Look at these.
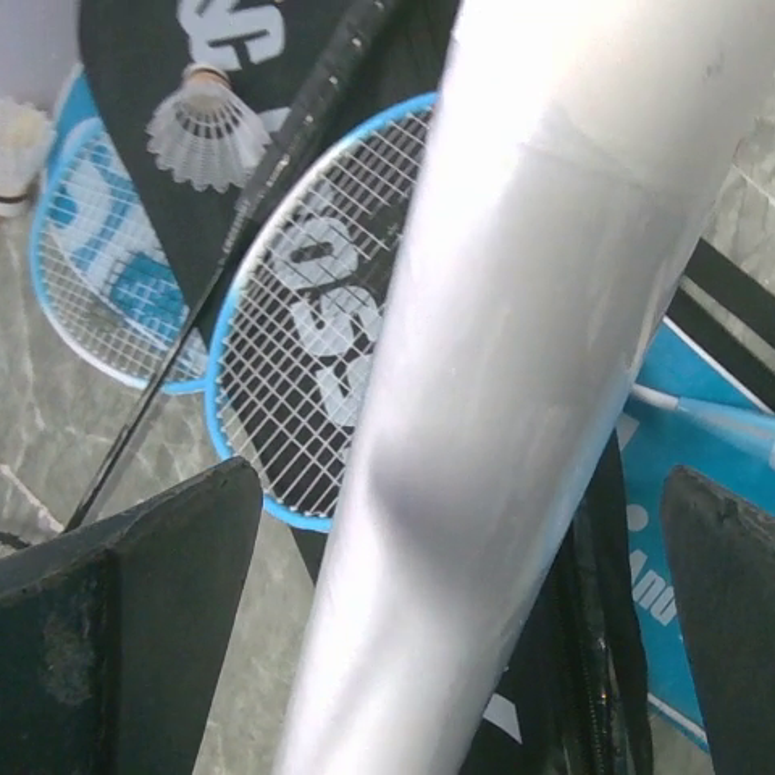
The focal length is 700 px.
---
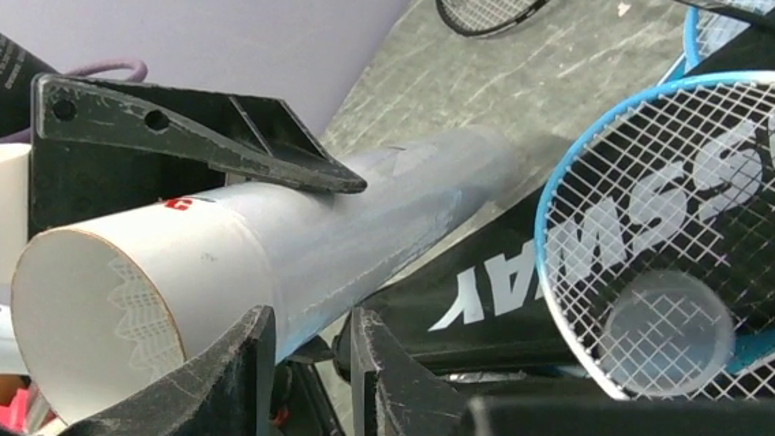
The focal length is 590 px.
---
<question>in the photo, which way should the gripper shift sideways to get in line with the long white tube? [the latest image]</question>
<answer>left</answer>
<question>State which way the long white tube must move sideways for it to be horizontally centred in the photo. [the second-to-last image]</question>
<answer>left</answer>
